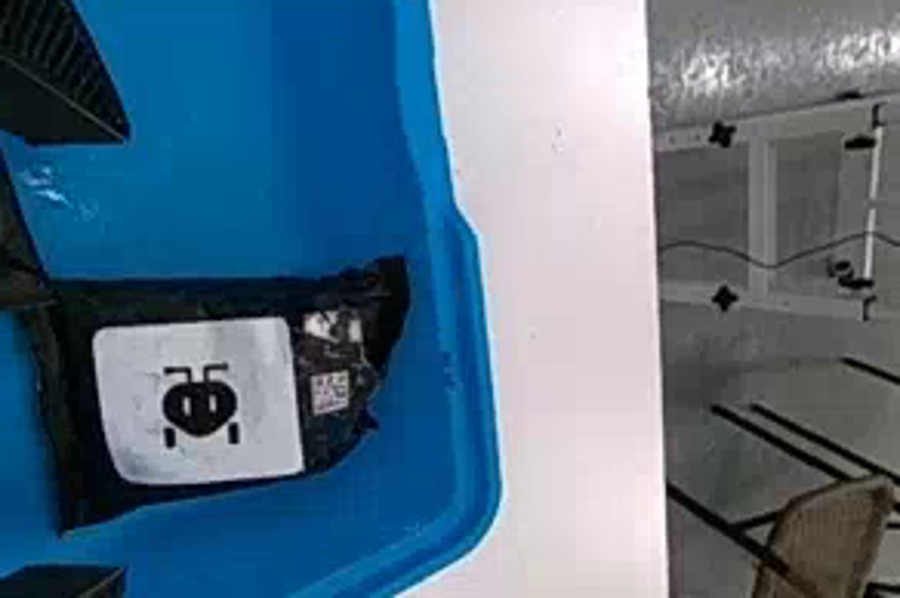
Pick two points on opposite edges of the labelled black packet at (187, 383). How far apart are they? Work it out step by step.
Actual size ≈ 12.2 cm
Edges: (42, 409), (388, 348)
Apparent size = √((388 − 42)² + (409 − 348)²) = 351 px
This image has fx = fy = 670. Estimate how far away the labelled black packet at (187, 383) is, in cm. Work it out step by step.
Distance = focal length × actual size ÷ apparent size = 670 × 12.2 ÷ 351 = 23.3 cm
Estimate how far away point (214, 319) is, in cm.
22.1
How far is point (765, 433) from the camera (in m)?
1.660
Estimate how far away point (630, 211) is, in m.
0.373
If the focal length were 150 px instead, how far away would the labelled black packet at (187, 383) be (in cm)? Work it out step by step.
Distance = focal length × actual size ÷ apparent size = 150 × 12.2 ÷ 351 = 5.2 cm
